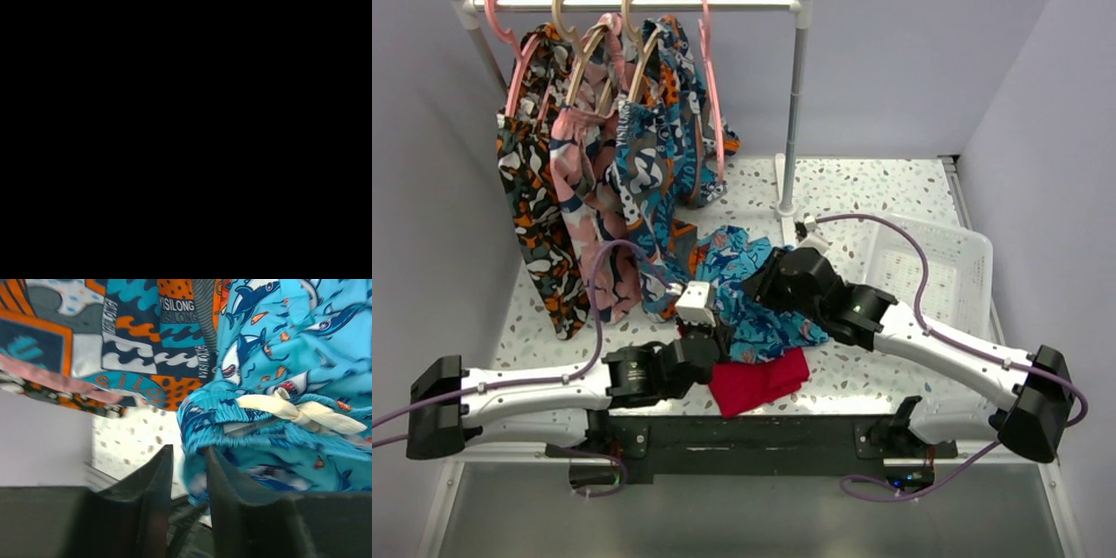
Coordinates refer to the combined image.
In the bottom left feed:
Distance of the spot at (113, 438) from camera < 30 cm? Yes or no?
no

What depth would a depth sensor at the camera report for the spot at (49, 340)?
24.3 cm

What's the depth to the spot at (115, 358)?
28.5 cm

For this image, is the camera closer to the spot at (340, 360) or not, when compared with the spot at (35, 422)? Yes or no?
yes

camera to the spot at (341, 348) distance pls
19.8 cm

Estimate the true distance between the spot at (329, 416) and the spot at (35, 422).
65.0 cm

